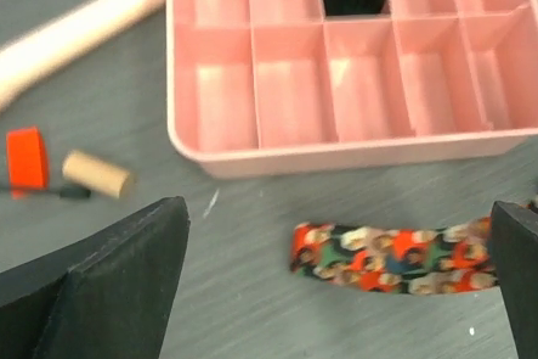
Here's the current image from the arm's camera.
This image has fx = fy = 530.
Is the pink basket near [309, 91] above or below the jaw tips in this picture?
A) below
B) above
B
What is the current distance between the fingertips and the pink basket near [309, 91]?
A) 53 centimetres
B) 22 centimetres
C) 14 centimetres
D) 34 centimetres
D
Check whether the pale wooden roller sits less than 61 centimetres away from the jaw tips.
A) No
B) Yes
B
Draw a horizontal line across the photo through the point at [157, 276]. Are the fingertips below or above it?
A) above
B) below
A
